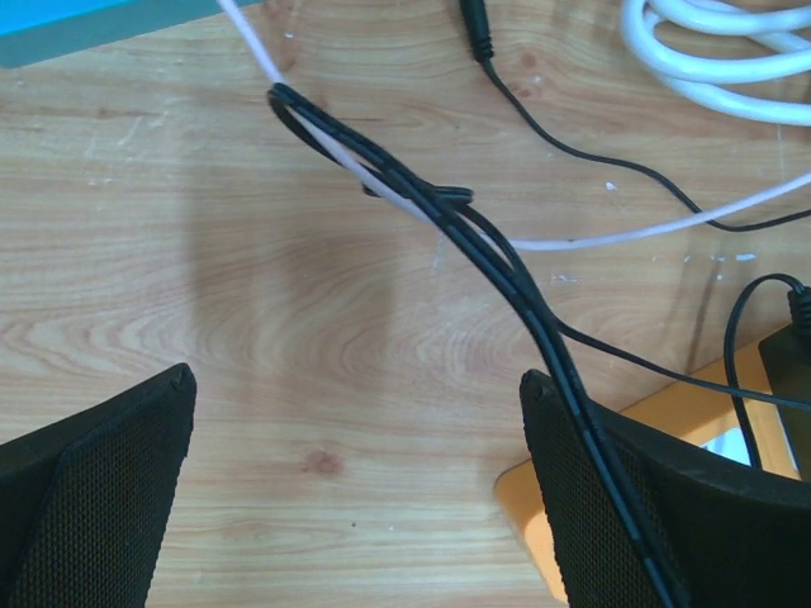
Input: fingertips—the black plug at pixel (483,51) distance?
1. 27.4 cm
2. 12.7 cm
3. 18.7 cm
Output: 2
